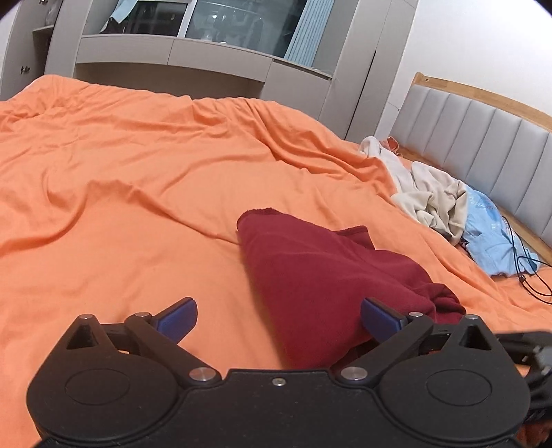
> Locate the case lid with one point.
No case lid in this image.
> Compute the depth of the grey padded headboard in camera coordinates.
883 millimetres.
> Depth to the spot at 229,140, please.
765 millimetres.
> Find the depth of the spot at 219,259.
311 millimetres.
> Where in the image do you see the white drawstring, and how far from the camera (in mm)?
No white drawstring visible.
